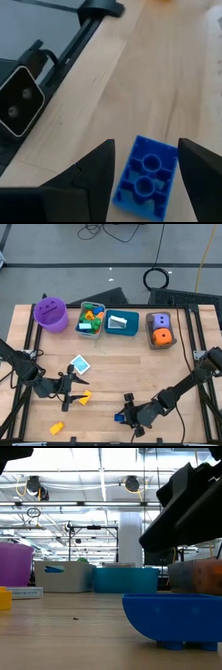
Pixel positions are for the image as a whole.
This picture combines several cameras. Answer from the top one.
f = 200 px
required vertical gripper shift to the brick located at <145, 177>, wrist frame: 2.8 centimeters down
fingers to the brick located at <145, 177> forward along the approach axis: 0.8 centimeters
